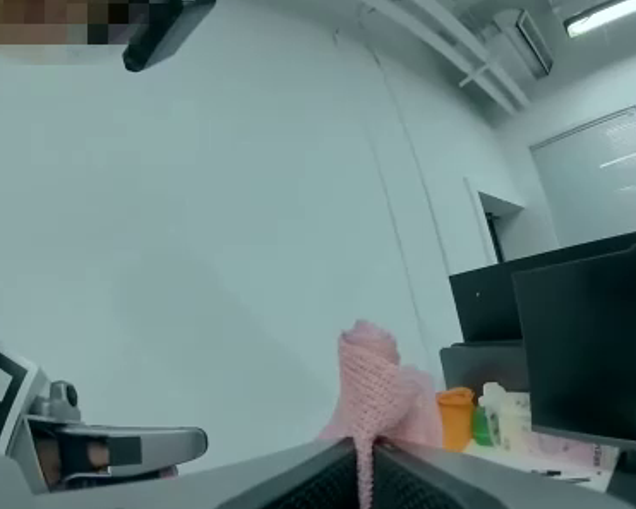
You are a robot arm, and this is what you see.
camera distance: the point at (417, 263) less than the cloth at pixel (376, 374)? No.
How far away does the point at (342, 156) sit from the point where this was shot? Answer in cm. About 111.7 cm.
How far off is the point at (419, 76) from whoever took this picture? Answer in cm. About 186.1 cm.
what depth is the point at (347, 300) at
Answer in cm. About 90.1 cm.
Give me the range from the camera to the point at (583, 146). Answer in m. About 1.746 m.
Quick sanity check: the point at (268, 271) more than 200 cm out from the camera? No.
